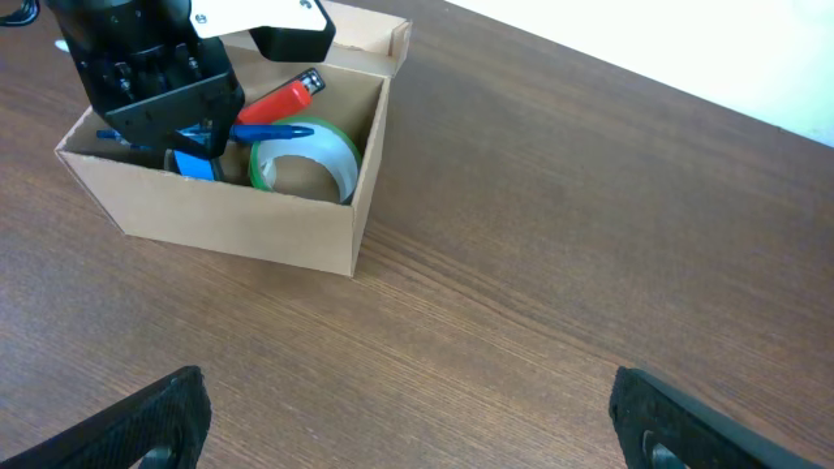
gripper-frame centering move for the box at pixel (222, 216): left: 13.7 centimetres, down: 4.2 centimetres
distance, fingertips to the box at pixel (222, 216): 24.9 centimetres
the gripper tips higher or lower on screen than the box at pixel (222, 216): lower
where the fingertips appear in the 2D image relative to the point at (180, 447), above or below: above
